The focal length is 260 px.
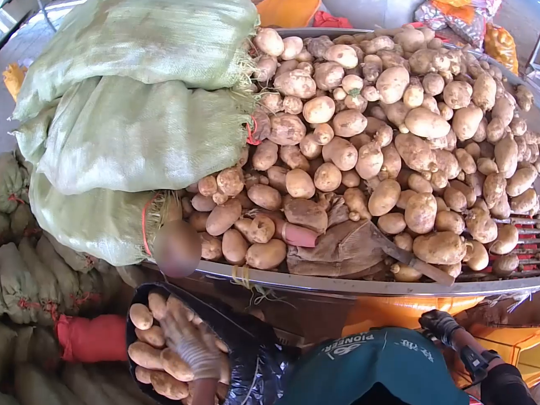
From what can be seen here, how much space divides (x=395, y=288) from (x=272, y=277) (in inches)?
9.82

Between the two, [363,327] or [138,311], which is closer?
[138,311]

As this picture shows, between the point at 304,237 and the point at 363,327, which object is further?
the point at 363,327

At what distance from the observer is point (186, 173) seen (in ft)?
1.674

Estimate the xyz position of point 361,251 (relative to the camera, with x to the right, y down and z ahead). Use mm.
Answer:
(186, 101, 495)

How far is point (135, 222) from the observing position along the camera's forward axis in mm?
510

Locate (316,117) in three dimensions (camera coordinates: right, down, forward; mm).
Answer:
(97, -182, 520)

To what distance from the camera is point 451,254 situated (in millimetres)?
390

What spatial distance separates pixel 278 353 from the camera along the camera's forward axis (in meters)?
0.690

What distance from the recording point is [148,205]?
535 mm

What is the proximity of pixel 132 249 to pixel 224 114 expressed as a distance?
0.360 meters

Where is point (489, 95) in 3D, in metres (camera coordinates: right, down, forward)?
(0.524, -0.262, 0.404)

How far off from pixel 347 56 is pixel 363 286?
1.679 feet

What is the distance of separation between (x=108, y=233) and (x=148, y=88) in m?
0.342

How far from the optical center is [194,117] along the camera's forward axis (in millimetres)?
511

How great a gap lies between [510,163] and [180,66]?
0.765m

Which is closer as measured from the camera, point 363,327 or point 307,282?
point 307,282

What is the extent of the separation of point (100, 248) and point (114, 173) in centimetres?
19.4

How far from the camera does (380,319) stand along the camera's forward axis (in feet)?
2.455

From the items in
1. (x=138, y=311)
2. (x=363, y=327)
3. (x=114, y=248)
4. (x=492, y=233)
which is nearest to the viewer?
(x=492, y=233)

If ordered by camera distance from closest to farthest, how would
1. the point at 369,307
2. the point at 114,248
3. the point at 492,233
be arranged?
1. the point at 492,233
2. the point at 114,248
3. the point at 369,307

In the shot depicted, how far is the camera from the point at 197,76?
1.614 feet

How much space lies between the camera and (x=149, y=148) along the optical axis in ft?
1.552
